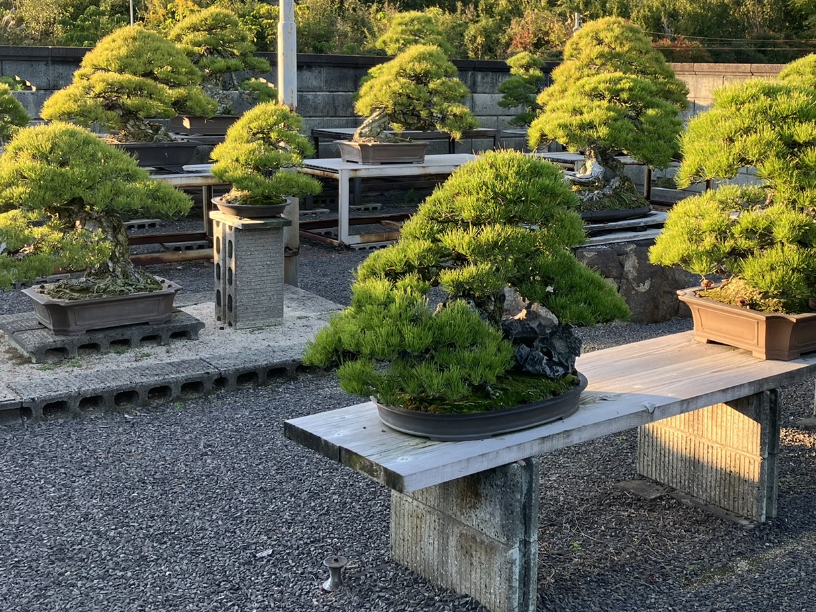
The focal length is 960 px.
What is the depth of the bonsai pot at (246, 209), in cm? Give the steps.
Edge pixels: (213, 201), (286, 207)
Real size ≈ 41.2 cm
Apparent size = √((286 - 213)² + (207 - 201)²) = 73 px
Distance from the camera = focal length · real size / apparent size = 960 · 41.2 / 73 = 541.8 cm
